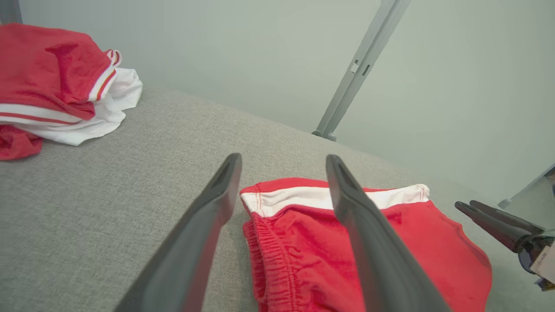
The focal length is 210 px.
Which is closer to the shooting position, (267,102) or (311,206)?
(311,206)

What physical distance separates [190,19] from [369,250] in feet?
2.312

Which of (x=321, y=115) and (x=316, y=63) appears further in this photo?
(x=321, y=115)

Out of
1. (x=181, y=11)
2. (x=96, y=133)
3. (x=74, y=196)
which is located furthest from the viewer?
(x=181, y=11)

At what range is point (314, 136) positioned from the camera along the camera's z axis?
0.427 meters

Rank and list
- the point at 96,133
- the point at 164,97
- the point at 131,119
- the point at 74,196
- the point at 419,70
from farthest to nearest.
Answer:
the point at 419,70 → the point at 164,97 → the point at 131,119 → the point at 96,133 → the point at 74,196

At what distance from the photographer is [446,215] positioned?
356 millimetres

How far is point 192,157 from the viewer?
0.835ft

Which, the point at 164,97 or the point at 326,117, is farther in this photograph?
the point at 326,117

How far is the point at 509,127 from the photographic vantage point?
75.4cm

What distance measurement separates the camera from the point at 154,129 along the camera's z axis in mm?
273

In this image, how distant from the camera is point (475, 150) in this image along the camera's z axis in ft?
2.672

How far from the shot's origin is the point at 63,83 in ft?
0.687

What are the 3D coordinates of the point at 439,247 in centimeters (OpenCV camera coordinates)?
(20.6, 12.5, 26.2)

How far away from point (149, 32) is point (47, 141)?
53.4 centimetres

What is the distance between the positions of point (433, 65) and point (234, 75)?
2.043ft

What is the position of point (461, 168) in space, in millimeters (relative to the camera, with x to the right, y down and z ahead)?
(777, 82, 867)

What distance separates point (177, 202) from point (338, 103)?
0.639 m

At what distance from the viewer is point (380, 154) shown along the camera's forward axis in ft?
2.746

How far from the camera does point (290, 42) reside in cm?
61.5

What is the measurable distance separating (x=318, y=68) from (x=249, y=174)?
510 millimetres

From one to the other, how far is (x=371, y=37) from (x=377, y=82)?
14.3cm

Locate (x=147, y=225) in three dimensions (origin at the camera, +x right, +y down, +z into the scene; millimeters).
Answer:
(-110, 65, 177)
